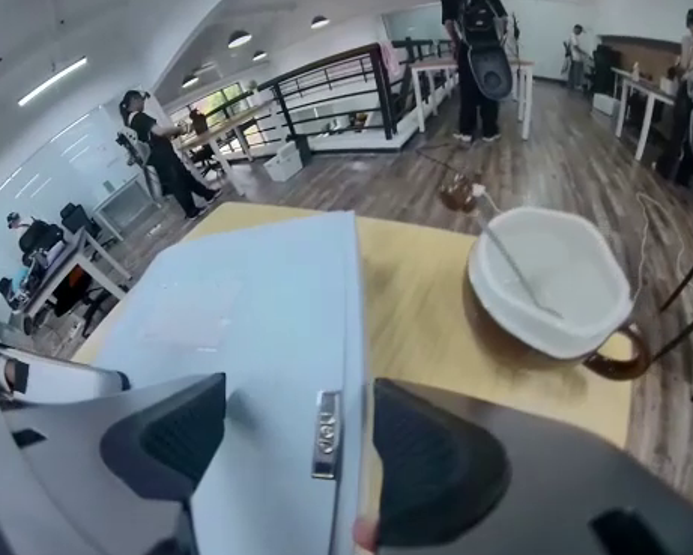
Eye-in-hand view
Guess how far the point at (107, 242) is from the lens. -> around 2.73 meters
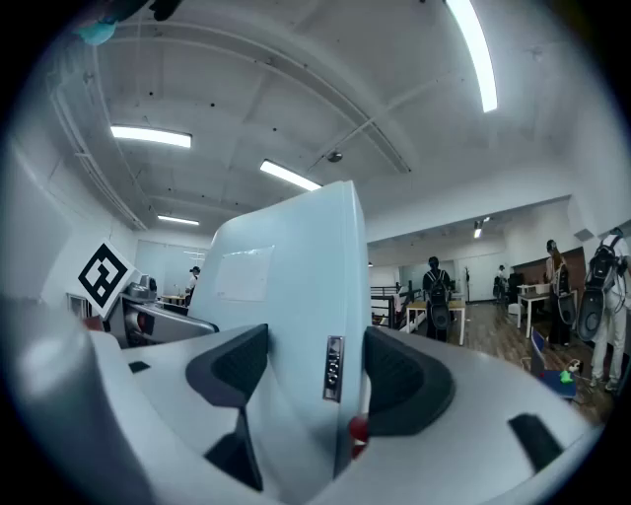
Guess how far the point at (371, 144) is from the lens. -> around 2.31 meters
